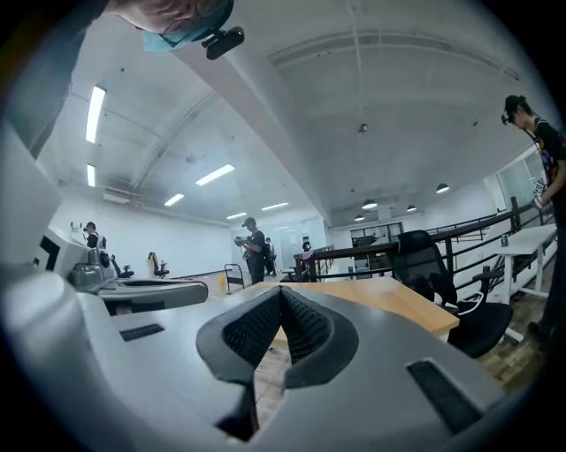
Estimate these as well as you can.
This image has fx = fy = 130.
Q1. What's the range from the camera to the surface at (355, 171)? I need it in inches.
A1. 147

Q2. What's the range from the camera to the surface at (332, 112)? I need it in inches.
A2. 82

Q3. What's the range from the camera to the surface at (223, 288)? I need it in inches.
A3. 157

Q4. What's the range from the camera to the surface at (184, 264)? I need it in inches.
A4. 193

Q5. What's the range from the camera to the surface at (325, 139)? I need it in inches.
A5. 107

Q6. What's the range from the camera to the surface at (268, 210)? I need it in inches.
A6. 251

